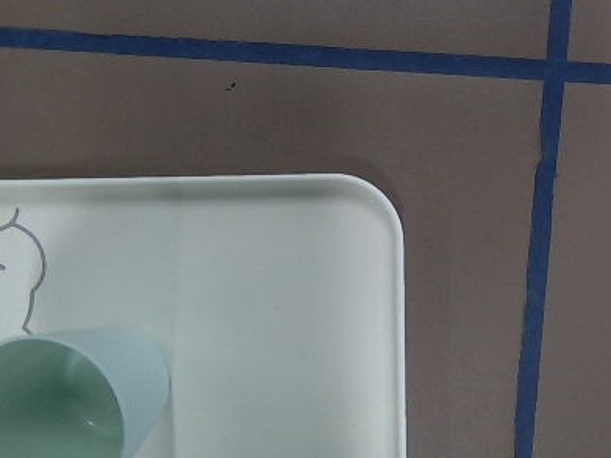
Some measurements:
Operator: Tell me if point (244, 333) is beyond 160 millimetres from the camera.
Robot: yes
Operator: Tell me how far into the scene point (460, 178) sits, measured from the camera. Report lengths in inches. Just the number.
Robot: 13.9
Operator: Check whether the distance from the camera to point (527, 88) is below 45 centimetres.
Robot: yes
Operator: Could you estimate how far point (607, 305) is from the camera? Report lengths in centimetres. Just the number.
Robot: 34.5
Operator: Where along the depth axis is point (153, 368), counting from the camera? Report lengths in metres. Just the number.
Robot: 0.367
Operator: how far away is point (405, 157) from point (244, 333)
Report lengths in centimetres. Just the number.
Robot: 12.0
